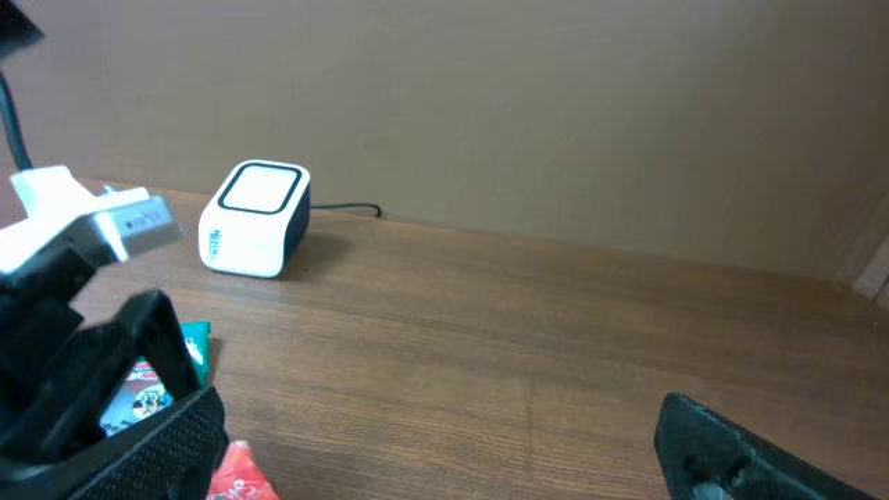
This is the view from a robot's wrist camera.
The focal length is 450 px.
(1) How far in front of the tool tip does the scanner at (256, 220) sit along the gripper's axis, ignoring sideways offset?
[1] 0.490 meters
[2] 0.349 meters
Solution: 2
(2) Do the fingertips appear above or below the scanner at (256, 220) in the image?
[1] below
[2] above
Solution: 1
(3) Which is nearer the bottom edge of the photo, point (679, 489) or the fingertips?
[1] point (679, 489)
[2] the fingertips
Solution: 1
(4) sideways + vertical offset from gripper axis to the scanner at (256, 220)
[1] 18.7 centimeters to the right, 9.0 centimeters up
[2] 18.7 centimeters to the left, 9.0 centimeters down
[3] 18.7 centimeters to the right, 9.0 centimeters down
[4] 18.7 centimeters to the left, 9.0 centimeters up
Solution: 2
